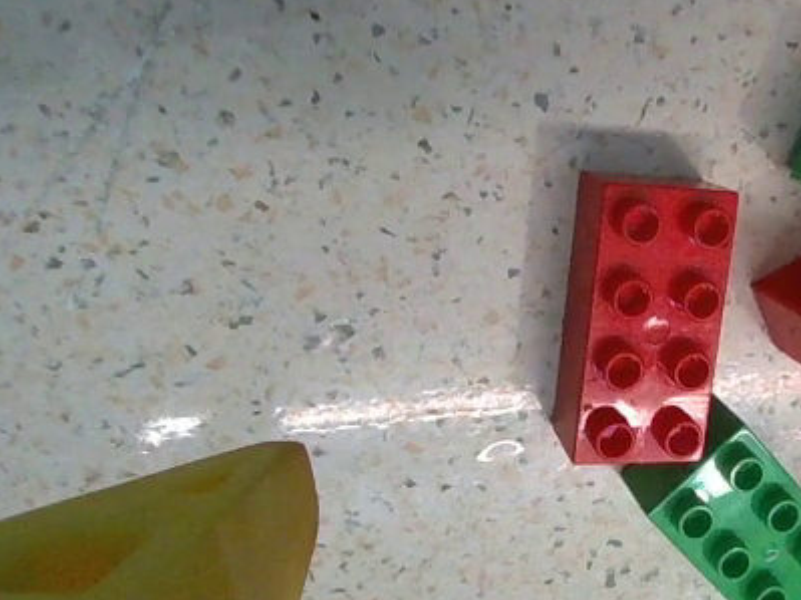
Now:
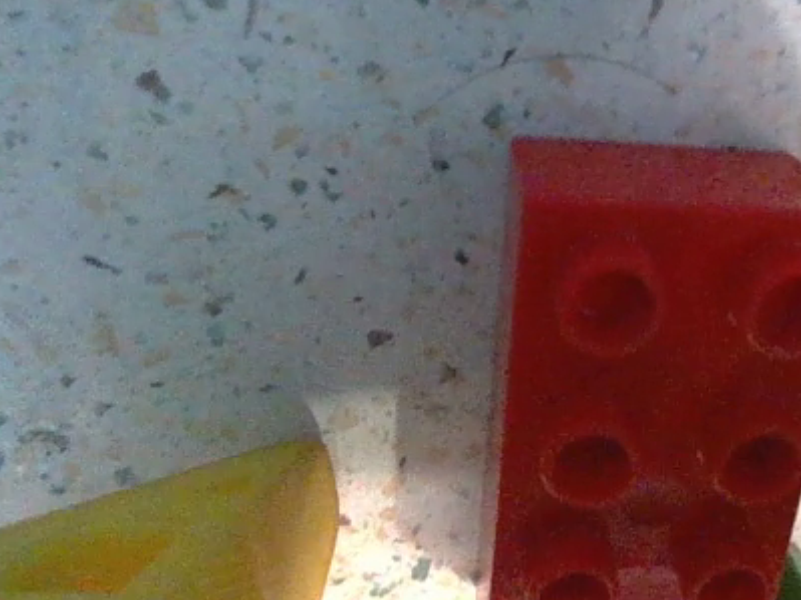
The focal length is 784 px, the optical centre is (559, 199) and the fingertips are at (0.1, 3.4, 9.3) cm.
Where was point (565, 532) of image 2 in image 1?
[618, 343]
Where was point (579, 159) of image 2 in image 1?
[614, 176]
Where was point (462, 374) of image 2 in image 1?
[552, 293]
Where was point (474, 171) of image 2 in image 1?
[563, 187]
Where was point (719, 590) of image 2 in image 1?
[687, 368]
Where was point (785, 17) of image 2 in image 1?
[698, 118]
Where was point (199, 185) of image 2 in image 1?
[439, 191]
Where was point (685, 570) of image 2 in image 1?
[671, 364]
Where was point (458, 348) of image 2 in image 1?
[550, 279]
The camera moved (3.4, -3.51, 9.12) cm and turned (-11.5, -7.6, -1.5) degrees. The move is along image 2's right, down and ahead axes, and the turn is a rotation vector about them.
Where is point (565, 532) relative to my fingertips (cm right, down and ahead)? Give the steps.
Match in image 1: (618, 343)
Lens distortion: small
With the camera's turn undone = (618, 343) rotated by (11.5, 7.6, 1.5) degrees = (721, 188)
Parallax in y = 188 - 532 = -344 px
Pixels from centre = 188 - 199 = -11 px
Depth = (focal length * move down - pixels from centre * move ahead) / parallax = (784 * (-3.51) - (-11) * 9.12) / (-344) = (-2751.84 - (-100.32)) / (-344) = -2651.52 / (-344) = 7.7 cm
Right of the camera = (x - centre x) * depth / focal length = (565 - 559) * 7.7 / 784 = 0.1 cm
Down from the camera = (y - centre y) * depth / focal length = (532 - 199) * 7.7 / 784 = 3.3 cm
Offset = (right, down, depth) - fingertips = (0.1, 3.3, 7.7) - (0.1, 3.4, 9.3) = (0.0, -0.1, -1.6) cm
If I closed now, would that point be between the fingertips? yes
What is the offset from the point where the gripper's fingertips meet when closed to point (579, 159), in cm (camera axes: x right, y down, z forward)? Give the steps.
Match in image 1: (614, 176)
Lens distortion: small
With the camera's turn undone = (614, 176) rotated by (11.5, 7.6, 1.5) degrees = (726, 16)
Parallax in x = 726 - 579 = 147 px
Pixels from centre = 726 - 559 = 167 px
Depth = (focal length * move right - pixels from centre * move ahead) / parallax = (784 * 3.4 - 167 * 9.12) / 147 = (2665.6 - 1523.04) / 147 = 1142.56 / 147 = 7.8 cm
Right of the camera = (x - centre x) * depth / focal length = (579 - 559) * 7.8 / 784 = 0.2 cm
Down from the camera = (y - centre y) * depth / focal length = (159 - 199) * 7.8 / 784 = -0.4 cm
Offset = (right, down, depth) - fingertips = (0.2, -0.4, 7.8) - (0.1, 3.4, 9.3) = (0.1, -3.8, -1.5) cm
If I closed now, would that point be between the fingertips? no
